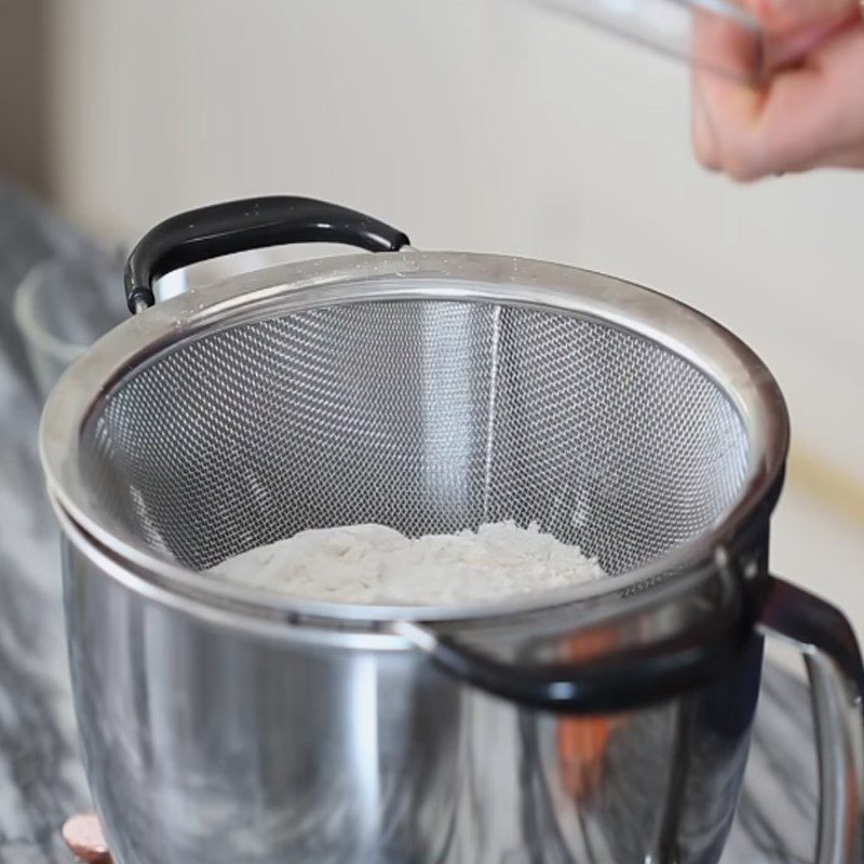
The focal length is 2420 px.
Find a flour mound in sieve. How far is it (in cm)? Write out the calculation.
Pixel: (412, 564)
Endpoints: (211, 570), (596, 564)
Apparent span = sqrt((596 - 211)^2 + (570 - 564)^2) = 385 px
Real span ≈ 12.1 cm
Depth = focal length * real span / apparent span = 2420 * 12.1 / 385 = 76.1 cm
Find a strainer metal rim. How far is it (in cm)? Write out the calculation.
Pixel: (418, 287)
Endpoints: (45, 406), (774, 390)
Apparent span = sqrt((774 - 45)^2 + (406 - 390)^2) = 729 px
Real span ≈ 22.1 cm
Depth = focal length * real span / apparent span = 2420 * 22.1 / 729 = 73.4 cm
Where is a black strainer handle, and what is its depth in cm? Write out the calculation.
Pixel: (246, 237)
Endpoints: (130, 256), (402, 232)
Apparent span = sqrt((402 - 130)^2 + (256 - 232)^2) = 273 px
Real span ≈ 9.0 cm
Depth = focal length * real span / apparent span = 2420 * 9.0 / 273 = 79.8 cm
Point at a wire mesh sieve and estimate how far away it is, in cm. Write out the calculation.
Pixel: (414, 433)
Endpoints: (84, 433), (743, 428)
Apparent span = sqrt((743 - 84)^2 + (433 - 428)^2) = 659 px
Real span ≈ 21.3 cm
Depth = focal length * real span / apparent span = 2420 * 21.3 / 659 = 78.2 cm
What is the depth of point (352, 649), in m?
0.613
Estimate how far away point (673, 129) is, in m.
0.975
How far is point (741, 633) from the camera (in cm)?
62.6
